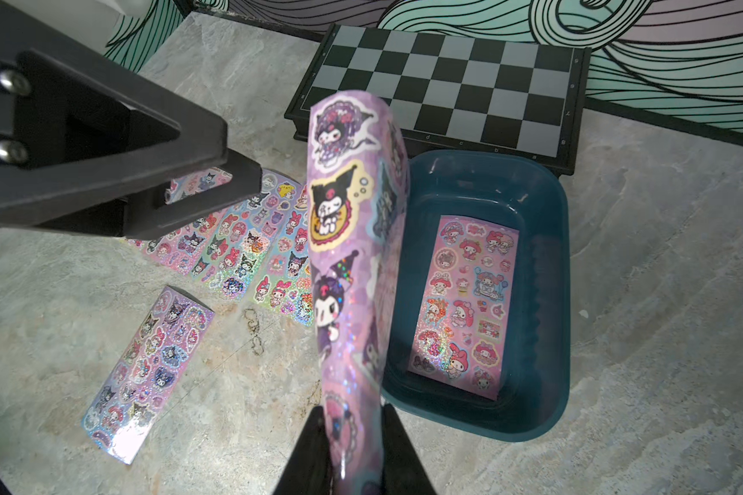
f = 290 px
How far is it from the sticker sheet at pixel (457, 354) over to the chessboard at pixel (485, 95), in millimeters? Somewhere around 287 millimeters.
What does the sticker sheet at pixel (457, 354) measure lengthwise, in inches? It measures roughly 6.9 inches.
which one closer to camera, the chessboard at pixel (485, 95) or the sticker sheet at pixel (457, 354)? The sticker sheet is nearer the lens.
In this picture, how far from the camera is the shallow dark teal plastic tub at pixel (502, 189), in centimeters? Approximately 32.7 centimeters.
